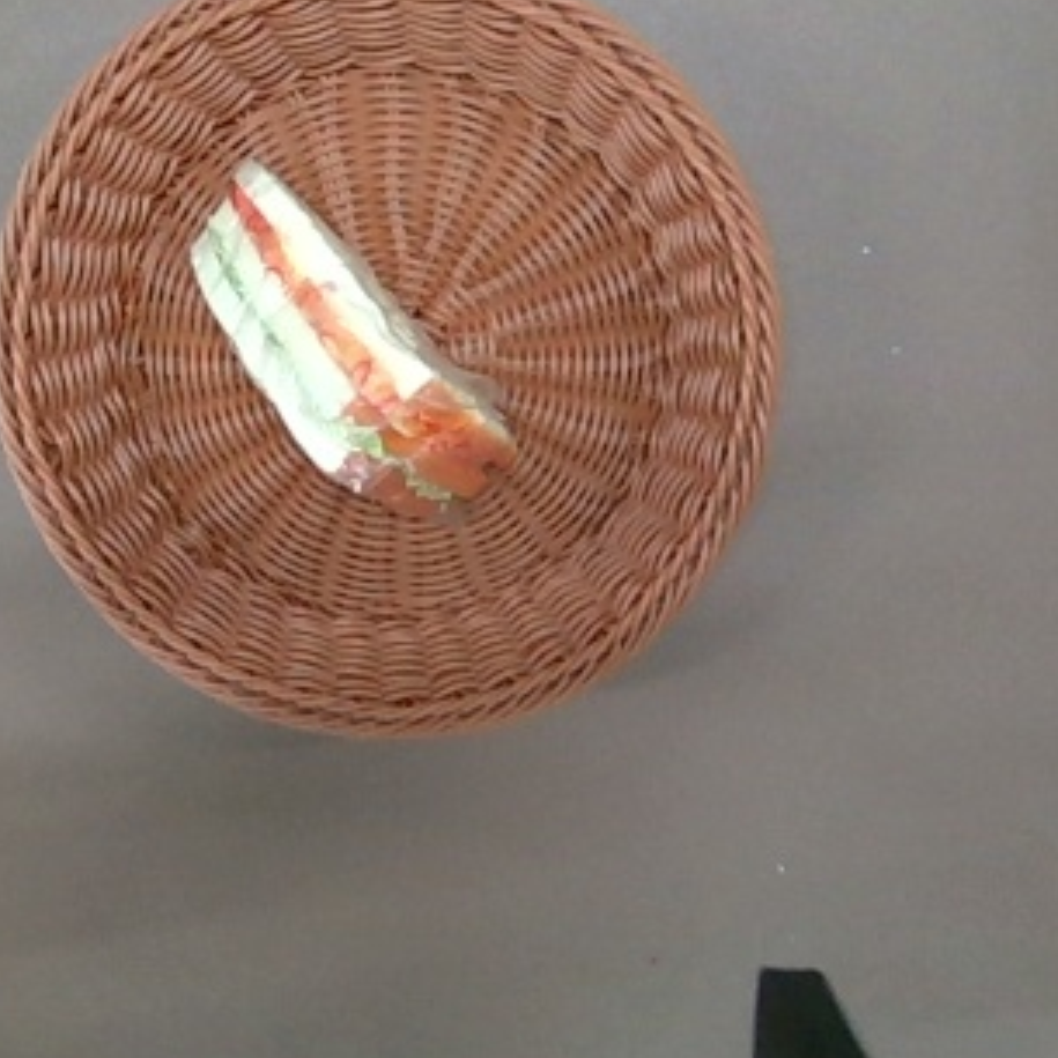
Which one would be bigger if you held them side by side, the sandwich at pixel 352,362 or the basket at pixel 98,490?
[A] the sandwich
[B] the basket
B
To get to the sandwich at pixel 352,362 in this view, which way must the basket at pixel 98,490 slide, left or right?
[A] left
[B] right
B
